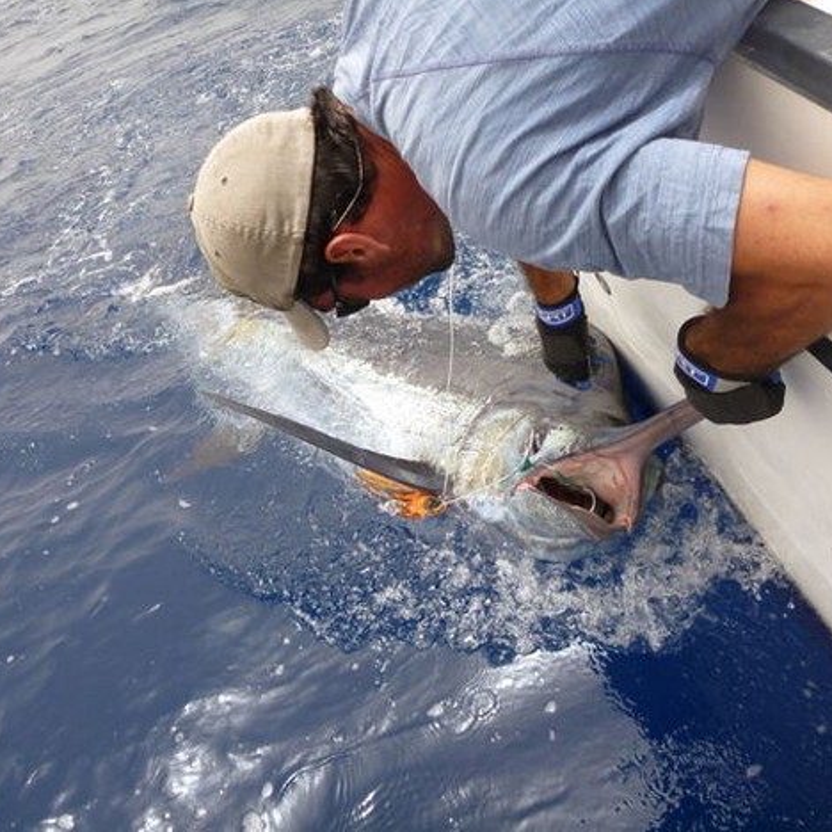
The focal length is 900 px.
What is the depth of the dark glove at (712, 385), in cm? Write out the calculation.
Opposite edges: (677, 333), (782, 411)
Actual span ≈ 12.7 cm
Apparent span = √((782 − 677)² + (411 − 333)²) = 131 px
Distance = focal length × actual span / apparent span = 900 × 12.7 / 131 = 87.3 cm
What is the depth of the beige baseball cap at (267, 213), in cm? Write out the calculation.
Opposite edges: (297, 108), (314, 349)
Actual span ≈ 23.8 cm
Apparent span = √((314 − 297)² + (349 − 108)²) = 242 px
Distance = focal length × actual span / apparent span = 900 × 23.8 / 242 = 88.5 cm
